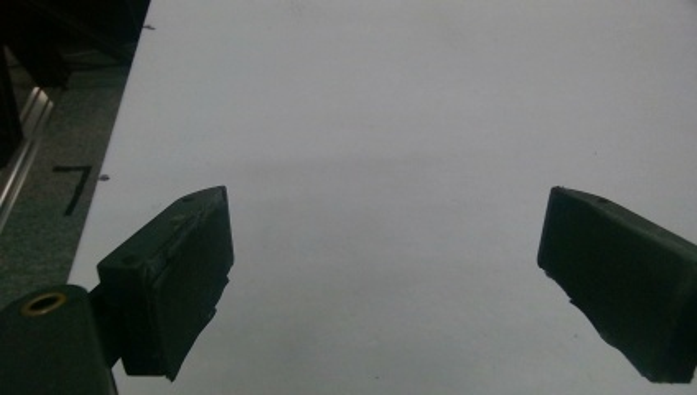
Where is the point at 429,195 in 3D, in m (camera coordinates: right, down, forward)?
(0.038, -0.001, 0.166)

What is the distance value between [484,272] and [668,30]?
0.28m

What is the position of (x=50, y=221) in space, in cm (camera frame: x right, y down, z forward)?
(-62.9, 5.0, 74.6)

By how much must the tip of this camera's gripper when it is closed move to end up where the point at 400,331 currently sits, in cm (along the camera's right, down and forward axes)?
(0.9, 4.1, 1.5)

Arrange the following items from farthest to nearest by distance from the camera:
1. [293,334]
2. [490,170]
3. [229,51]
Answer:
[229,51]
[490,170]
[293,334]

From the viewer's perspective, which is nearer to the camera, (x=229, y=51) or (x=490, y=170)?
(x=490, y=170)

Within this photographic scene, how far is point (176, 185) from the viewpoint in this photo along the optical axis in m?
0.16

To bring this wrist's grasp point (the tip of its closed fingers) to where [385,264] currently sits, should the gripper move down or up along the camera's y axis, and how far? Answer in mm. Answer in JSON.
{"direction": "down", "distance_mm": 19}

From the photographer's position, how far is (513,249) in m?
0.15

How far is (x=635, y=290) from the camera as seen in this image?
0.07 m

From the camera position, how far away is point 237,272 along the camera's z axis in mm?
138

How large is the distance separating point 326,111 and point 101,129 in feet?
3.09

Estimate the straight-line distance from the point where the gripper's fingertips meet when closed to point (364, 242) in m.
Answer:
0.04

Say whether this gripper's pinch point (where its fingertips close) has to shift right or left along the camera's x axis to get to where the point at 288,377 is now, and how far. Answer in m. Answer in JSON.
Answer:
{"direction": "left", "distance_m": 0.029}

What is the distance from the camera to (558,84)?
22.2 centimetres

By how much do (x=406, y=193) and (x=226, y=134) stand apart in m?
0.10

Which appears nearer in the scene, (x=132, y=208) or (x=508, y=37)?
(x=132, y=208)

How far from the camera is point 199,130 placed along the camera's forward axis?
0.591 feet

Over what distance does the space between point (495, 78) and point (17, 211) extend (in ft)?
3.18

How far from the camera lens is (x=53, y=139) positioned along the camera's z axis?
87.2 cm

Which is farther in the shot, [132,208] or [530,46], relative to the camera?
[530,46]

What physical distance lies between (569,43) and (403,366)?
0.25m

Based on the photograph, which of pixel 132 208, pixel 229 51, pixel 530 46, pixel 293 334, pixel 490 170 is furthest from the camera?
pixel 530 46

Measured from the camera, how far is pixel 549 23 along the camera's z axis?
26.6 centimetres

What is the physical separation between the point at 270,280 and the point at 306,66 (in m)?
0.14

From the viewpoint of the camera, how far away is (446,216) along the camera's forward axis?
15.9 centimetres

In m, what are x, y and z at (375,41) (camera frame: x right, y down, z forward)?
(0.018, -0.103, 0.237)
